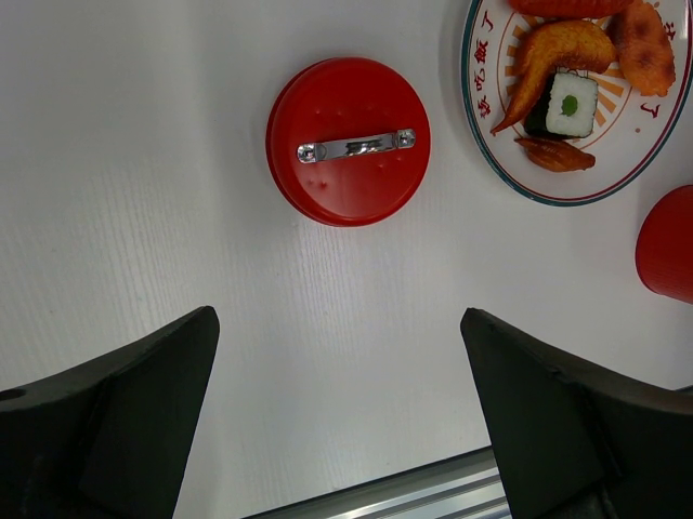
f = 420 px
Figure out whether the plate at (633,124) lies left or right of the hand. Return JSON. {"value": "right"}
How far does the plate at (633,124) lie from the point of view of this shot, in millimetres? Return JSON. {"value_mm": 333}
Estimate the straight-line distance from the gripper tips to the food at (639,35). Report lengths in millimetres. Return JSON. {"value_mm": 318}
